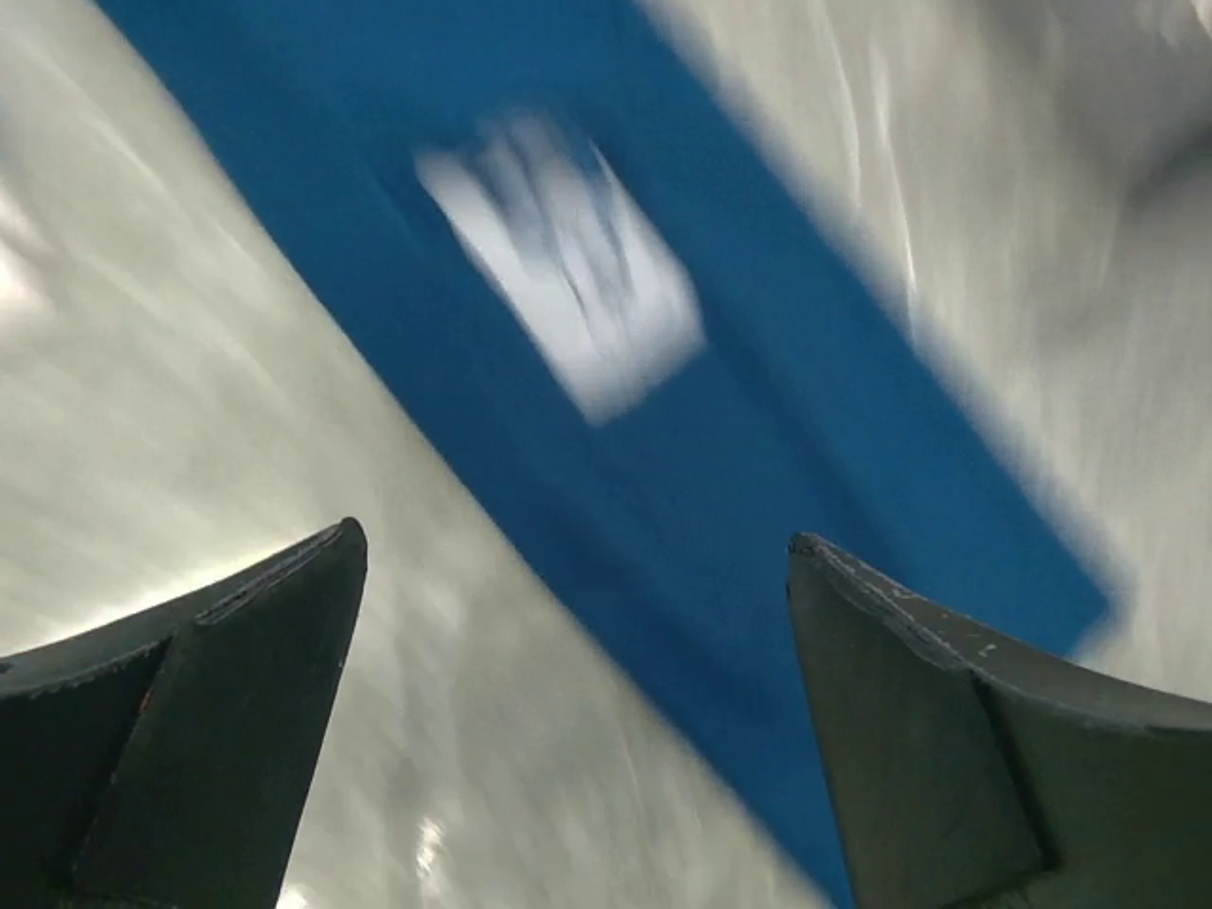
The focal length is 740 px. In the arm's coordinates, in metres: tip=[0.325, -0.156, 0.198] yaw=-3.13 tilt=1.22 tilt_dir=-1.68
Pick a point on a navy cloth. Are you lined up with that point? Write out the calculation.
Navy cloth: pixel (658, 516)
Spot straight below the gripper: (466, 626)
Error right in the picture ≈ 0.085 m
Error up in the picture ≈ 0.053 m
Picture right, in the arm's axes = (cos(yaw), sin(yaw)) = (cos(-3.13), sin(-3.13)) = (-1.000, -0.012)
Picture up, in the arm's axes = (-sin(yaw), cos(yaw)) = (0.012, -1.000)
Move = error right × picture right + error up × picture up = 0.085 × (-1.000, -0.012) + 0.053 × (0.012, -1.000) = (-0.084, -0.054) m
Target = tip + move = (0.325, -0.156) + (-0.084, -0.054) = (0.241, -0.210) m
Distance to move = √((-0.084)² + (-0.054)²) = 0.100 m
Lined up (within 0.02 m)? 0.100 ≥ 0.02, so no
